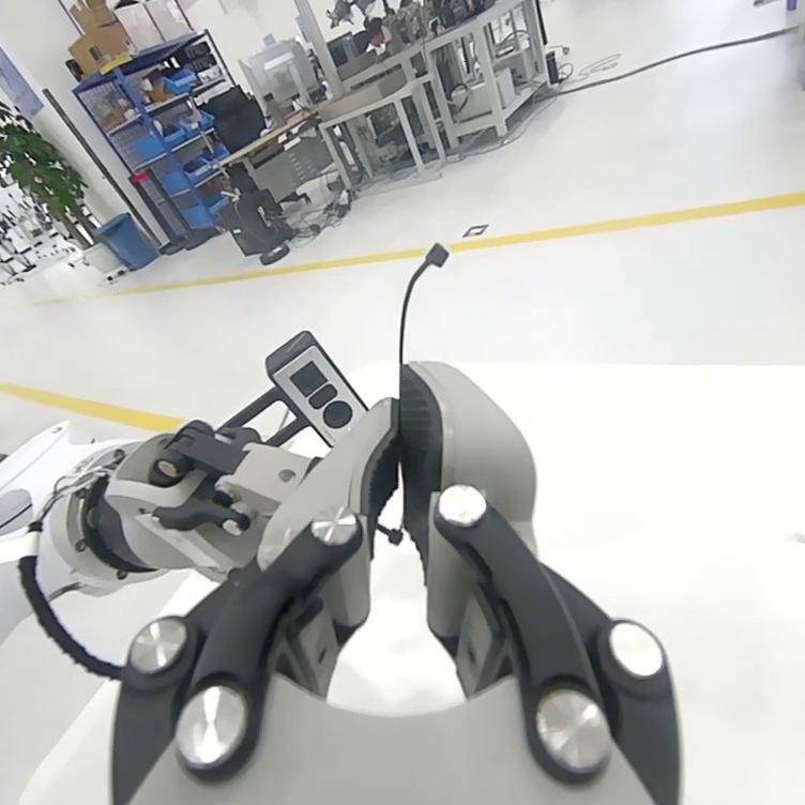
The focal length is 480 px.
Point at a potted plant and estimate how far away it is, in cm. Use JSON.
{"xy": [10, 142], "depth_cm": 436.9}
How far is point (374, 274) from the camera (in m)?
2.792
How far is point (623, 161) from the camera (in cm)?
261.5
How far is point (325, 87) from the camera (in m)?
4.001
